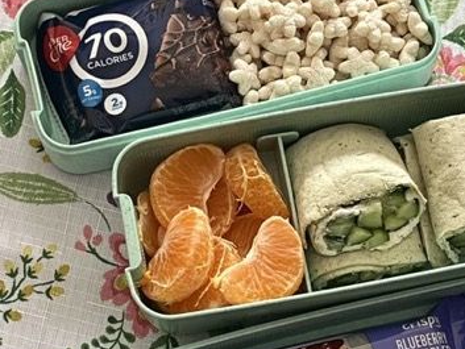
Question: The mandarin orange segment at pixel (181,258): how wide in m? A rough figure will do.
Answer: Close to 0.02 metres.

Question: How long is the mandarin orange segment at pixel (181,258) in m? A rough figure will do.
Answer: around 0.04 metres

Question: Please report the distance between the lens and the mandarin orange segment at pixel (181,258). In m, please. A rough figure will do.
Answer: About 0.64 metres from the camera.

